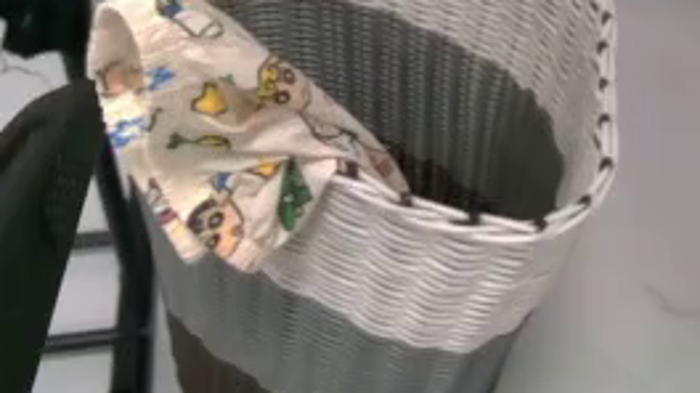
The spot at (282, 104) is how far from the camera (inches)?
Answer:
The depth of the spot at (282, 104) is 17.1 inches.
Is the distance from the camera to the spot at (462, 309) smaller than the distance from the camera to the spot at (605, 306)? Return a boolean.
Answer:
true
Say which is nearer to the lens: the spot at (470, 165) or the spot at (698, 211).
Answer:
Of the spot at (470, 165) and the spot at (698, 211), the lower depth value goes to the spot at (470, 165).
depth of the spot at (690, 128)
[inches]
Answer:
The estimated depth of the spot at (690, 128) from the camera is 46.7 inches.
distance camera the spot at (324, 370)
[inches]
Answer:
The z-distance from the camera to the spot at (324, 370) is 24.9 inches.
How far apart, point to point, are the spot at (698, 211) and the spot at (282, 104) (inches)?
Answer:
A straight line from the spot at (698, 211) to the spot at (282, 104) would be 31.4 inches long.
